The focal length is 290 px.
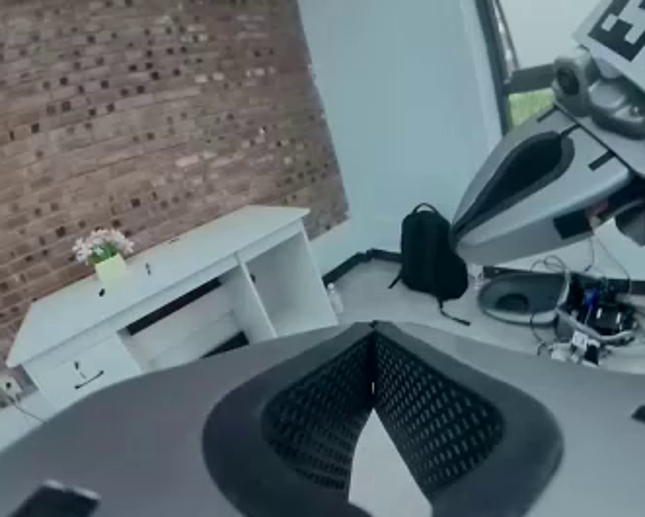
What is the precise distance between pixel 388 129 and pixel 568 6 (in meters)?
1.27

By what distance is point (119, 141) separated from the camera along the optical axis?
127.7 cm

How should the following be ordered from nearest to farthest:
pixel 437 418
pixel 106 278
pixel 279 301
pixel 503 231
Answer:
pixel 437 418 → pixel 503 231 → pixel 106 278 → pixel 279 301

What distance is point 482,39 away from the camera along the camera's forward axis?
1.12m

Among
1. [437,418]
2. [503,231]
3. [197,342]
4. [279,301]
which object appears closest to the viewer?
[437,418]

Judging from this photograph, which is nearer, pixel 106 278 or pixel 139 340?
pixel 106 278

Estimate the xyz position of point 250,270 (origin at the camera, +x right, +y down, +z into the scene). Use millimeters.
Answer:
(-418, 74, 1768)

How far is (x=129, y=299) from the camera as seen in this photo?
948 millimetres

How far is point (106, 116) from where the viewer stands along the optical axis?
1.20 metres

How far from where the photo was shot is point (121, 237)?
1202 millimetres

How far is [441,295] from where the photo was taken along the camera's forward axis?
1.61 m

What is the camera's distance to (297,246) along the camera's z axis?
57.45 inches

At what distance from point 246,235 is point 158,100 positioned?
88.4 cm

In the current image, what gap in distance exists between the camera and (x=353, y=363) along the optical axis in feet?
0.34

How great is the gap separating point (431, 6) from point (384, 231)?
5.079ft

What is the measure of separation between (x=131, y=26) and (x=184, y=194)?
94.1 centimetres

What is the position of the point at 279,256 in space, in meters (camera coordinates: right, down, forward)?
(-0.228, -0.008, 1.618)

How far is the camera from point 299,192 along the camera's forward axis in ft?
6.52

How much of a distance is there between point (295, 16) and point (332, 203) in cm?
142.1

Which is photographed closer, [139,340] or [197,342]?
[139,340]

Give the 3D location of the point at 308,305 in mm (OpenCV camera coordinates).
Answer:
(-75, 256, 1674)

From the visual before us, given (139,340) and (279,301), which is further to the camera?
(279,301)

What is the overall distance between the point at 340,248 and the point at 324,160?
684mm
